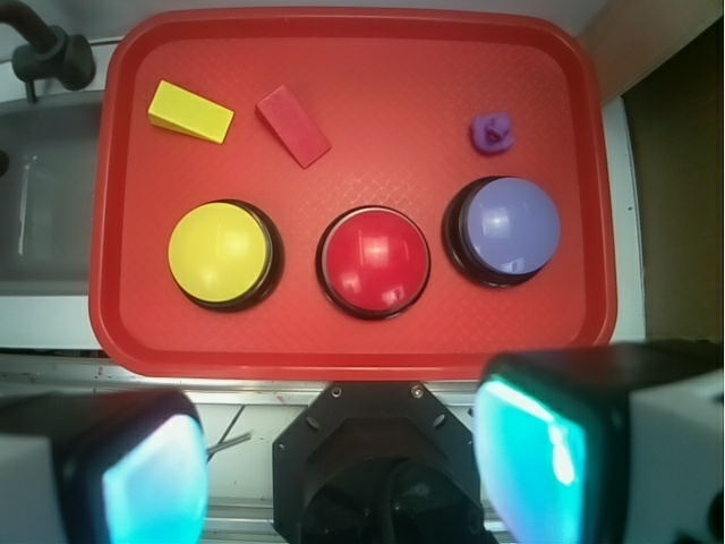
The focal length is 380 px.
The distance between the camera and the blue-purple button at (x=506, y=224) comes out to 25.8 centimetres.
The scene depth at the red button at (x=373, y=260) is 26.1 centimetres.
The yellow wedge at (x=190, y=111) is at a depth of 28.6 centimetres.
